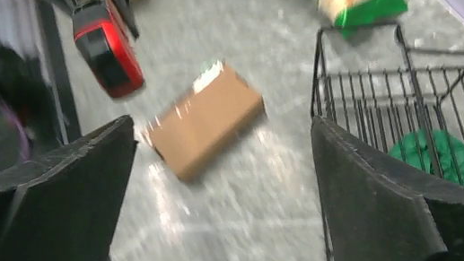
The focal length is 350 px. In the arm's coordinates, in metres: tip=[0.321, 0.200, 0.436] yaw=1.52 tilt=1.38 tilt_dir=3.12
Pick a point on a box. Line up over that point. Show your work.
Box: at (221, 105)
Spot straight below the gripper: (273, 230)
Error right in the image ≈ -0.073 m
Error up in the image ≈ 0.181 m
Image right, in the arm's axes = (cos(yaw), sin(yaw)) = (cos(1.52), sin(1.52)) = (0.051, 0.999)
Image up, in the arm's axes = (-sin(yaw), cos(yaw)) = (-0.999, 0.051)
Move = error right · image right + error up · image up = -0.073 · (0.051, 0.999) + 0.181 · (-0.999, 0.051) = (-0.185, -0.064) m
New position = tip + move = (0.321, 0.200) + (-0.185, -0.064) = (0.136, 0.136) m
Length of the move = √((-0.185)² + (-0.064)²) = 0.196 m
Lined up before moving (within 0.02 m)? 0.196 ≥ 0.02, so no
